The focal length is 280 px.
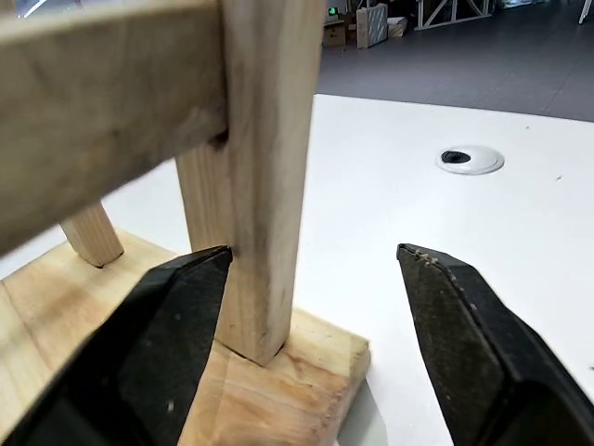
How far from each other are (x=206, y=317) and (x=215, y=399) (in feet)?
0.174

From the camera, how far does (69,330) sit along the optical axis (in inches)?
6.19

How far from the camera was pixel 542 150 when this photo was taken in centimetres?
24.8

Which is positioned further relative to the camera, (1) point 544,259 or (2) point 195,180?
(1) point 544,259

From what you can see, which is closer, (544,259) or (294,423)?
(294,423)

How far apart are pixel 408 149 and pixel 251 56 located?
26.6 cm

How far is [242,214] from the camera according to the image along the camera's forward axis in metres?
0.085

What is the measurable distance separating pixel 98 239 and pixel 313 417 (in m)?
0.169

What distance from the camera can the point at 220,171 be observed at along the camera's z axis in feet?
0.266

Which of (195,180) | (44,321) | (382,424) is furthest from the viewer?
(44,321)

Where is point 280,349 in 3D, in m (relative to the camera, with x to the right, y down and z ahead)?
(-0.009, 0.050, 0.125)

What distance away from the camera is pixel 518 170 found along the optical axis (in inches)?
9.23

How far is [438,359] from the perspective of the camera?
70 mm

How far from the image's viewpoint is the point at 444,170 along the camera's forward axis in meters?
0.253

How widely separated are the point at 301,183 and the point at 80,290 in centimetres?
17.3

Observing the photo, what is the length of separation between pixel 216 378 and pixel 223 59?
0.117 metres

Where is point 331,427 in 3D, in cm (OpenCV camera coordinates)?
(1.1, 7.1, 10.5)

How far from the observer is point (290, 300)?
0.115 m

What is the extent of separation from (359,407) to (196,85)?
135 mm

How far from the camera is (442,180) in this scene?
0.244 m

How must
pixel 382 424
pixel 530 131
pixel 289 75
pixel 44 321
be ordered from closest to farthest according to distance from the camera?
1. pixel 289 75
2. pixel 382 424
3. pixel 44 321
4. pixel 530 131

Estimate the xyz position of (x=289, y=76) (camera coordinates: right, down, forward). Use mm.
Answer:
(-3, -38, 66)

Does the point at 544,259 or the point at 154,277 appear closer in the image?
the point at 154,277
